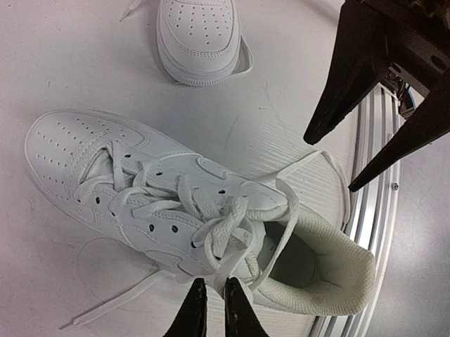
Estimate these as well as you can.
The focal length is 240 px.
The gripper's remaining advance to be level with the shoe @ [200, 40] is 16.7 centimetres.
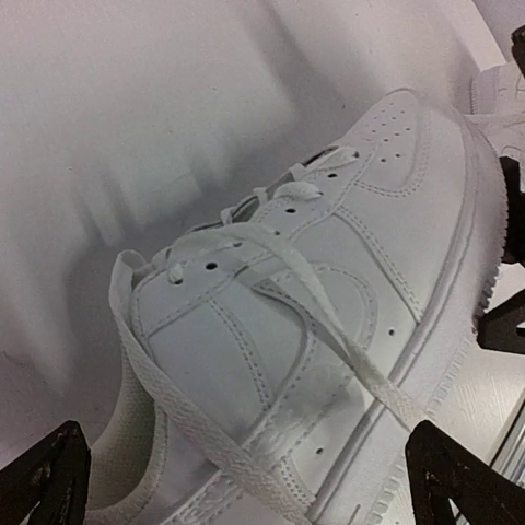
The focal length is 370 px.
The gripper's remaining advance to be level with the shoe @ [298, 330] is 2.2 centimetres.
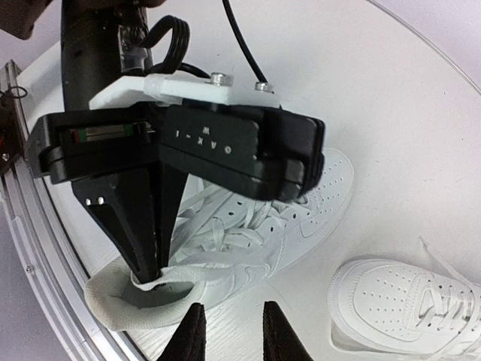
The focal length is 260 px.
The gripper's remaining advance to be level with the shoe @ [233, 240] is 8.3 centimetres.
